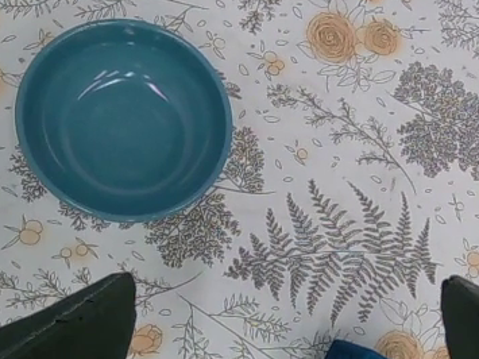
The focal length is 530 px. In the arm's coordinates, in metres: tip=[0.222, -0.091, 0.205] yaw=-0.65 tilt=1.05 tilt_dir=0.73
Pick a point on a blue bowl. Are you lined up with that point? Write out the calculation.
Blue bowl: pixel (123, 119)
Spot straight below the gripper: (191, 292)
Error right in the image ≈ -0.047 m
Error up in the image ≈ 0.105 m
Image right, in the arm's axes = (cos(yaw), sin(yaw)) = (cos(-0.65), sin(-0.65)) = (0.796, -0.605)
Image up, in the arm's axes = (-sin(yaw), cos(yaw)) = (0.605, 0.796)
Move = error right × image right + error up × image up = -0.047 × (0.796, -0.605) + 0.105 × (0.605, 0.796) = (0.026, 0.112) m
Goal = tip + move = (0.222, -0.091) + (0.026, 0.112) = (0.248, 0.021) m
Distance to move = √(0.026² + 0.112²) = 0.115 m
Lined up (within 0.02 m)? 0.115 ≥ 0.02, so no
